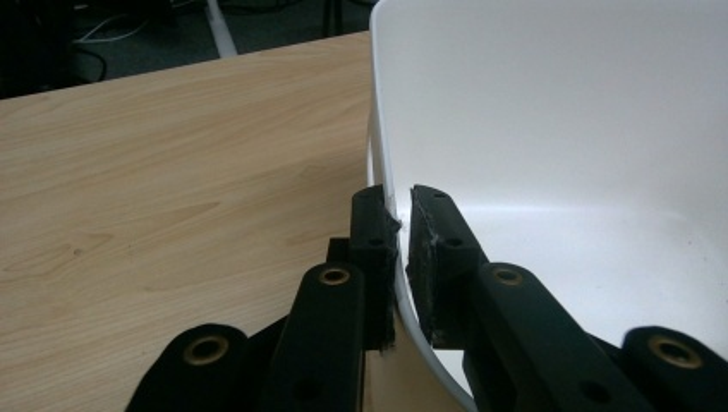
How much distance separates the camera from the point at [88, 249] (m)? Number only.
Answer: 0.244
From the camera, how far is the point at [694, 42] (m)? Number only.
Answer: 0.203
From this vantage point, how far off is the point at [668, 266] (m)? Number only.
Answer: 0.238
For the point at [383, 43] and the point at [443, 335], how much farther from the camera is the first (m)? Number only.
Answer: 0.109
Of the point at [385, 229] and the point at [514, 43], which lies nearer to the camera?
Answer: point at [385, 229]
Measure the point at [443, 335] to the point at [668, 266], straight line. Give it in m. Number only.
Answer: 0.239
